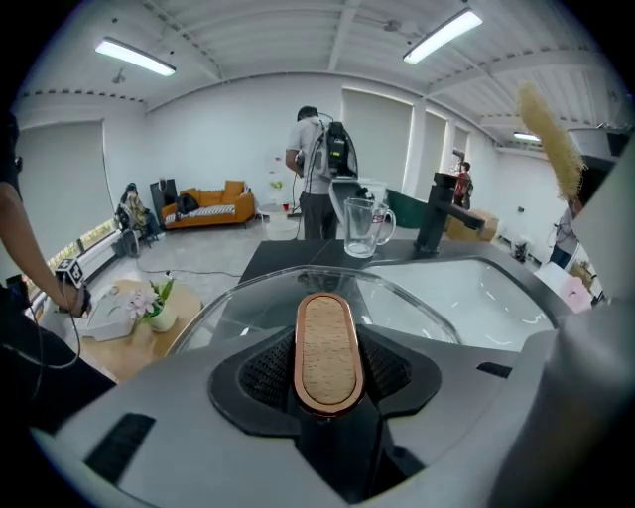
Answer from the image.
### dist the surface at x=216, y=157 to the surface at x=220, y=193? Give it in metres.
Around 0.704 metres

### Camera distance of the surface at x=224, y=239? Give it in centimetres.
Around 197.3 centimetres

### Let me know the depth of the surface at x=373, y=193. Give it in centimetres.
Around 244.7 centimetres

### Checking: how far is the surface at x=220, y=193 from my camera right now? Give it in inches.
Around 93.5 inches

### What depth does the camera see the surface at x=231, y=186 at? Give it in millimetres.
Around 2397 millimetres

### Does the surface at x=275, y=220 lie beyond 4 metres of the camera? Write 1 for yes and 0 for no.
0

